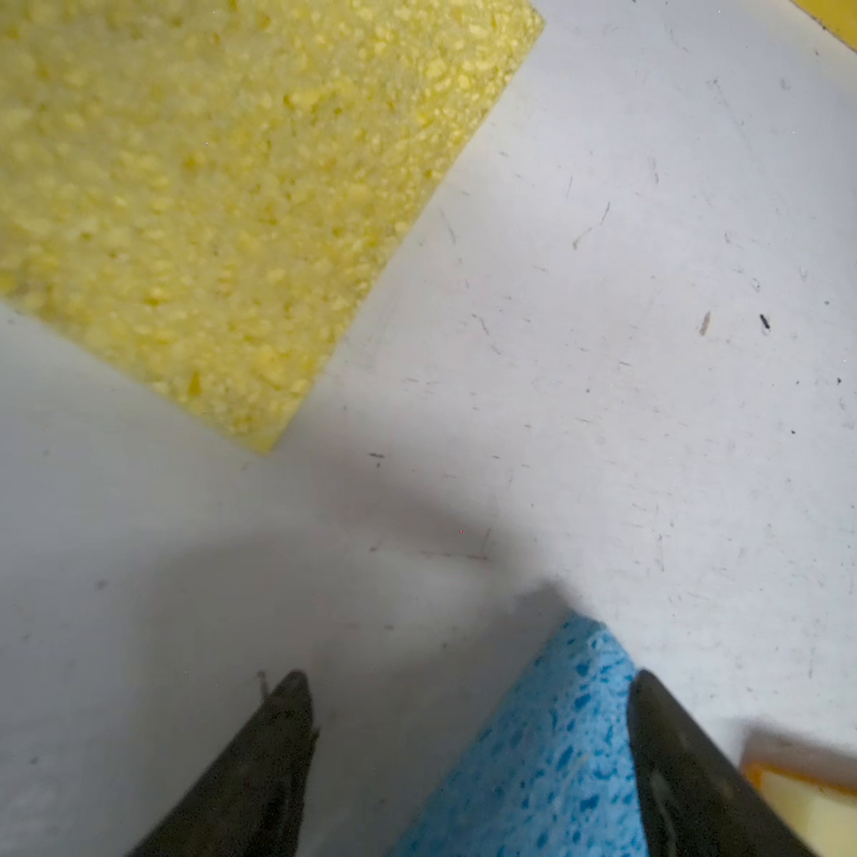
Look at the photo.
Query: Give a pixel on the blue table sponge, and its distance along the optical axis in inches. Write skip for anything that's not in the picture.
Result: [555, 741], 4.1 inches
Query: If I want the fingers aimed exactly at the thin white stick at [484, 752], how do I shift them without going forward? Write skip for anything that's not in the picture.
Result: skip
